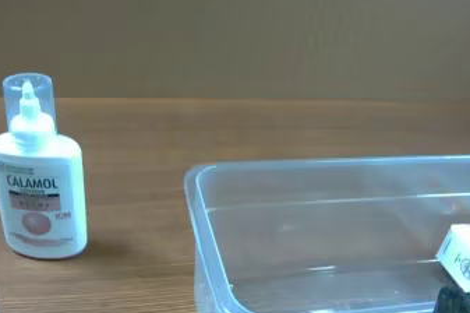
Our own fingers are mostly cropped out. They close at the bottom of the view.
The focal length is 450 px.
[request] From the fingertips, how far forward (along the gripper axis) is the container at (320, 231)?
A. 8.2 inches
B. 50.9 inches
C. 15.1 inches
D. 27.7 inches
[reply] A
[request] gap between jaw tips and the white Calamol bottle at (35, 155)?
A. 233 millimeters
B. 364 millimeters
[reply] A
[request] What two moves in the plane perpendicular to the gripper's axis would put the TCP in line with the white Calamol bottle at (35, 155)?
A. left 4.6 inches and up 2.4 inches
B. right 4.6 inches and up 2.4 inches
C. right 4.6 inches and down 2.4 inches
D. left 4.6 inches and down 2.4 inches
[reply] D
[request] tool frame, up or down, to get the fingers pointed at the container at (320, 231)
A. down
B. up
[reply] A
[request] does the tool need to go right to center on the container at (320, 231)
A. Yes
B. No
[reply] A
